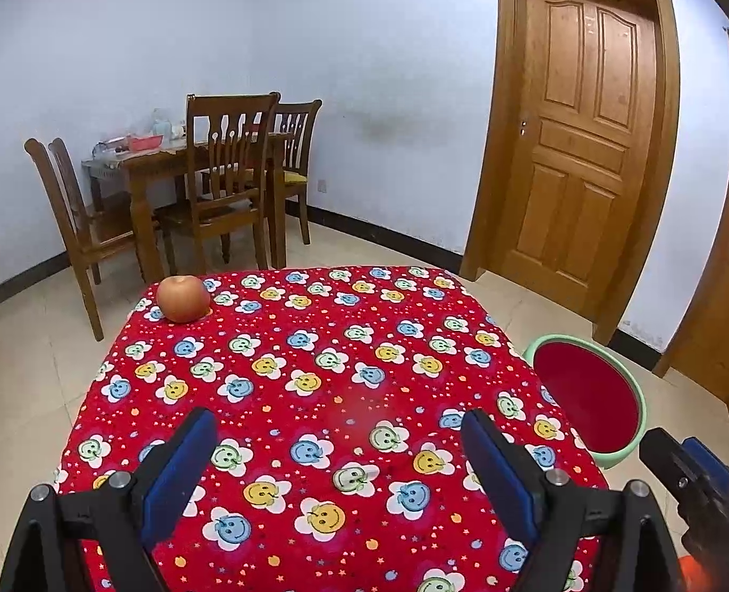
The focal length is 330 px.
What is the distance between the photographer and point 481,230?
1.702 m

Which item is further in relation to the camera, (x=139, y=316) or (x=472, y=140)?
(x=472, y=140)

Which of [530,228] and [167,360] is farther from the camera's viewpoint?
[530,228]

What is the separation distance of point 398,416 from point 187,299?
0.306 meters

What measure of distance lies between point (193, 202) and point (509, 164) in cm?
162.3

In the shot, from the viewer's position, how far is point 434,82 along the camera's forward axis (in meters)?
1.500

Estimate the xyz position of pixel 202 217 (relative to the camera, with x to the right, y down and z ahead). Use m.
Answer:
(-0.655, -0.331, 1.193)

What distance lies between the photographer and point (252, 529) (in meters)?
0.190

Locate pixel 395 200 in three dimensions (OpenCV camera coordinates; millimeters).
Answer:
(195, -596, 1982)

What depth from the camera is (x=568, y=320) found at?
63.38 inches

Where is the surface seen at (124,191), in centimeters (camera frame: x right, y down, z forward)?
(-165.3, -77.7, 174.7)

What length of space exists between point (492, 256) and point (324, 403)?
1863 mm

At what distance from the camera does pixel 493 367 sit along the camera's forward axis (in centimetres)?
38.1

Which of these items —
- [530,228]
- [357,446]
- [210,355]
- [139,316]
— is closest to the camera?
[357,446]

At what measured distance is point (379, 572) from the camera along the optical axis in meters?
0.172

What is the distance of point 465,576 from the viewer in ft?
0.550

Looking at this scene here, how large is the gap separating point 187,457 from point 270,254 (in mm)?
1798

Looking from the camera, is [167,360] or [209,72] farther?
[209,72]

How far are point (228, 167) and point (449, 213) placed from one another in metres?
1.206

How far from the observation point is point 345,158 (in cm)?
206.6

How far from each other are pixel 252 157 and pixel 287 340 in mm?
1136

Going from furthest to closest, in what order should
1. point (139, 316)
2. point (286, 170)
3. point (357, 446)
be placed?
1. point (286, 170)
2. point (139, 316)
3. point (357, 446)

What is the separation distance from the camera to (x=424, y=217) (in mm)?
1902
